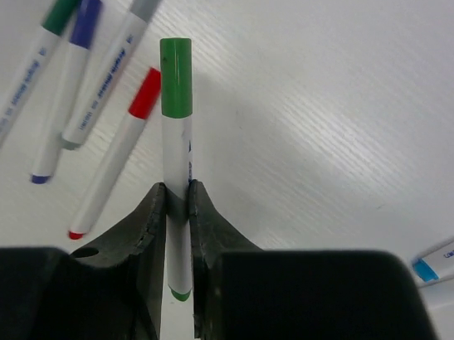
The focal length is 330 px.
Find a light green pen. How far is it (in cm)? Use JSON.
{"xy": [175, 50], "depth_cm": 12.1}
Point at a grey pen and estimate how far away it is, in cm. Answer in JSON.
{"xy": [88, 108], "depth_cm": 20.1}
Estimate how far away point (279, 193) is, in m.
0.20
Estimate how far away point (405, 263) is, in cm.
20.0
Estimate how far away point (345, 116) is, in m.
0.19
